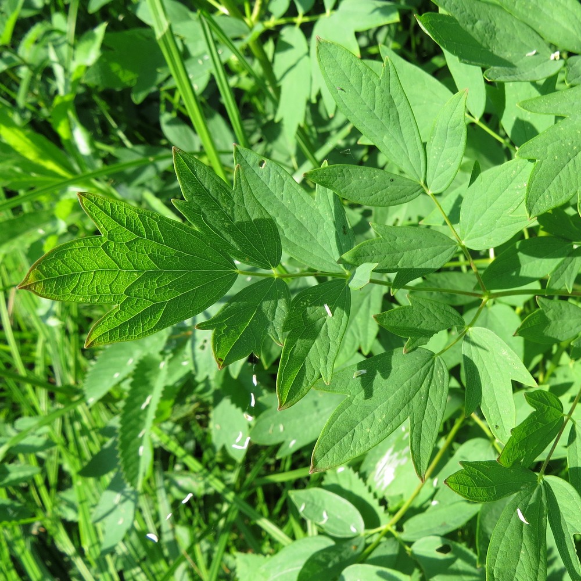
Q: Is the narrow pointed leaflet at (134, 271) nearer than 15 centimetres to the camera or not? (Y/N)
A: N
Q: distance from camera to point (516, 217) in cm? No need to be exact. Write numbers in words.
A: twenty-five centimetres
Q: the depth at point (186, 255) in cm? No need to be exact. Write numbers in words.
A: twenty-two centimetres
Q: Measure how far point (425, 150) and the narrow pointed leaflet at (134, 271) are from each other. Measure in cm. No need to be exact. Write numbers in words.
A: ten centimetres
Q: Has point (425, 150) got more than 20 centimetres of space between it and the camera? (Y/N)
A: Y
